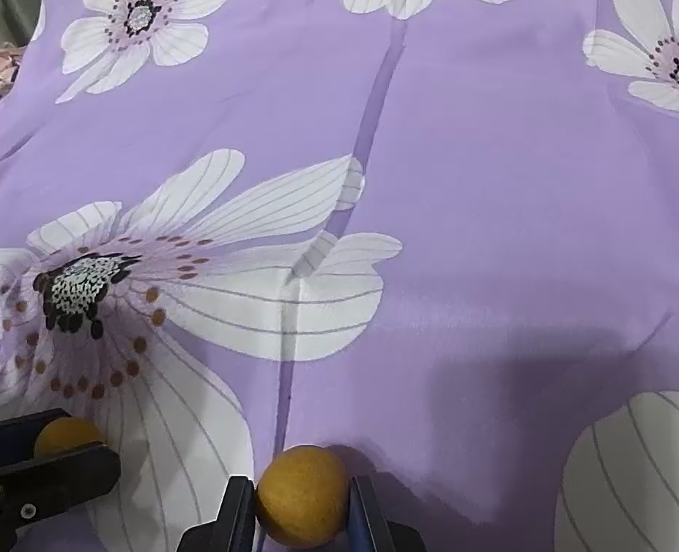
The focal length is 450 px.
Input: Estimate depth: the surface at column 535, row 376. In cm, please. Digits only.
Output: 11.8
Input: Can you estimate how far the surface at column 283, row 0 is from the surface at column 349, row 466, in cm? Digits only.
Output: 44.4
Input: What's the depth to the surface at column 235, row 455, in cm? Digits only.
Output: 13.2
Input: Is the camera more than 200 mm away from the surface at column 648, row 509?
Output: Nope
